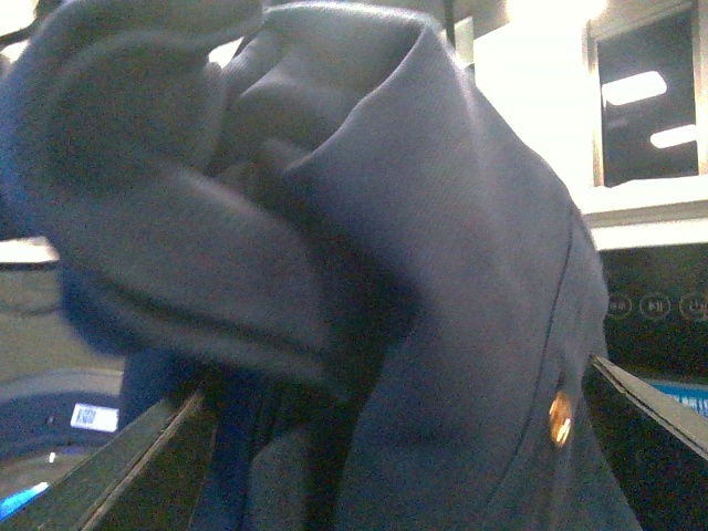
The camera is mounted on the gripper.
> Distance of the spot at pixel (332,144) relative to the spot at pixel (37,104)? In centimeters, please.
4.5
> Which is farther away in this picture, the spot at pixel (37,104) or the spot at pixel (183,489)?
spot at pixel (183,489)
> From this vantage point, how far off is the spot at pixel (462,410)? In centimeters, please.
8.3
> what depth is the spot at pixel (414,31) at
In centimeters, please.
8.8
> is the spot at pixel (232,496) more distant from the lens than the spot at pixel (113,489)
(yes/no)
yes
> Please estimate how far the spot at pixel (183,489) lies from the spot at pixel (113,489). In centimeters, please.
2.2
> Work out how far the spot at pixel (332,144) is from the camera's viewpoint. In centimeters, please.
7.9
